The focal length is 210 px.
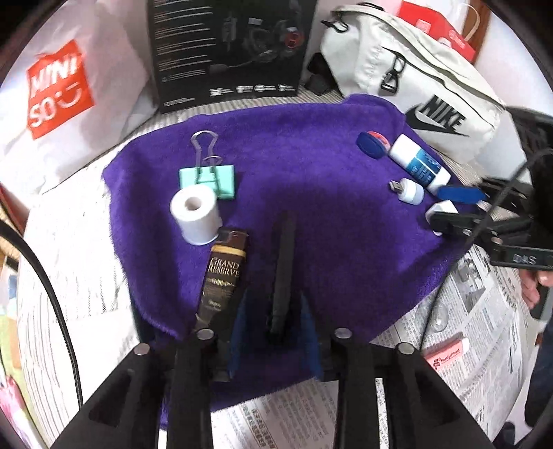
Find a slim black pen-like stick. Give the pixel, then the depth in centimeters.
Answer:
(282, 269), 11.9 centimeters

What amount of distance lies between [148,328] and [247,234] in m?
0.085

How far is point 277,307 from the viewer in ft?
0.355

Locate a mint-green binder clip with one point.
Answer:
[209,180]

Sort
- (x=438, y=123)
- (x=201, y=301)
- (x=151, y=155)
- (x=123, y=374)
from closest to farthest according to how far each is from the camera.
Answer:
(x=123, y=374) → (x=201, y=301) → (x=151, y=155) → (x=438, y=123)

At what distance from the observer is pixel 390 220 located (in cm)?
17.1

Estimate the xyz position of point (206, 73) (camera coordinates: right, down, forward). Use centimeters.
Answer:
(-8.5, -21.3, 20.1)

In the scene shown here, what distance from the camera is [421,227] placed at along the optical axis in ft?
0.566

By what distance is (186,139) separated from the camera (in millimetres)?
165

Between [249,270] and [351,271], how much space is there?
0.238ft

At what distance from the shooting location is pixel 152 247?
4.85 inches

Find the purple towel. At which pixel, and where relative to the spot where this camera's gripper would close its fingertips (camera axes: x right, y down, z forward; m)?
(311, 166), offset (0.037, -0.104, 0.060)

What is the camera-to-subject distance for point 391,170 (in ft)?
0.676

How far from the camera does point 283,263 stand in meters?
0.121

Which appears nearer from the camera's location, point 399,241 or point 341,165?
point 399,241

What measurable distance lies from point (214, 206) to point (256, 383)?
0.110 meters

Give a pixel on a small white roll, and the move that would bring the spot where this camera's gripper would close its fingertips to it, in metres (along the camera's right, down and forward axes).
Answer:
(196,214), offset (-0.045, -0.050, -0.011)

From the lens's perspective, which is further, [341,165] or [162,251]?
[341,165]

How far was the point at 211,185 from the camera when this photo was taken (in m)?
0.153

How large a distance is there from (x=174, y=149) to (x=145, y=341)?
15.5cm

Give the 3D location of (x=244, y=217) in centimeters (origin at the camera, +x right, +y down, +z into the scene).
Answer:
(-2.1, -1.6, 15.6)
